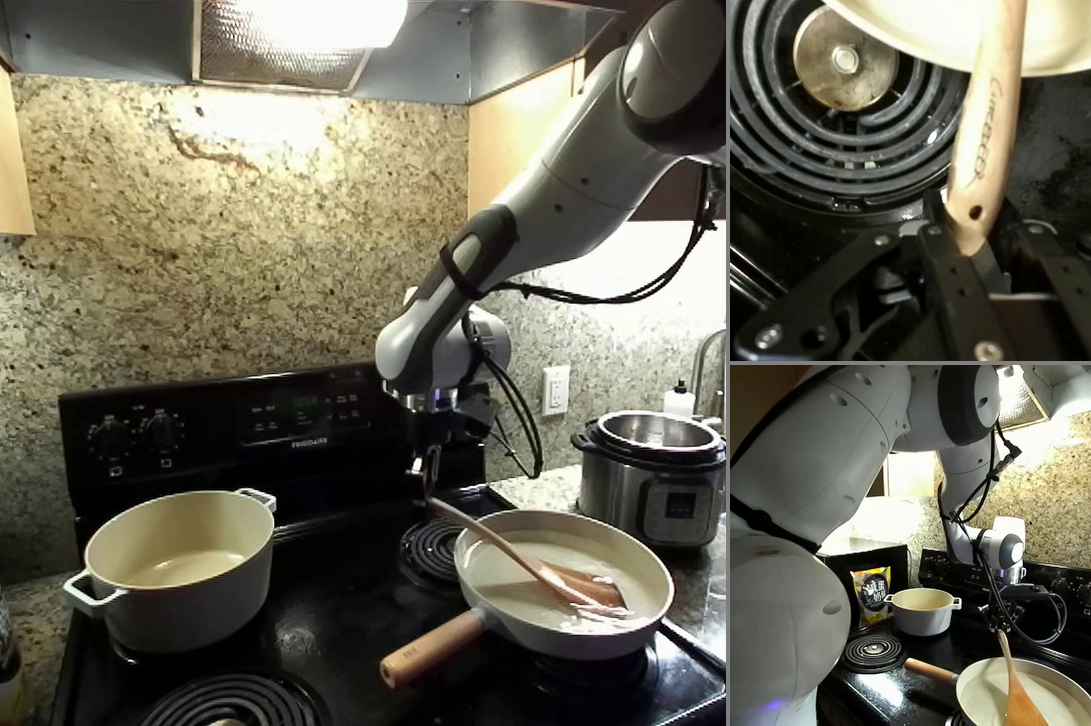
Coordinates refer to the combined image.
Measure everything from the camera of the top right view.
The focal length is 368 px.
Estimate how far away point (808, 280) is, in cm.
10.2
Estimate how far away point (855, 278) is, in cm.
10.2
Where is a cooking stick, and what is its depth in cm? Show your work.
Position in the image: (990, 125)
Edge pixels: (961, 120), (1016, 132)
Size in the image = sqrt((1016 - 961)^2 + (132 - 120)^2) = 56 px
True size: about 2.1 cm
Distance = focal length * true size / size in the image = 368 * 2.1 / 56 = 13.8 cm
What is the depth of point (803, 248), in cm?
27.9
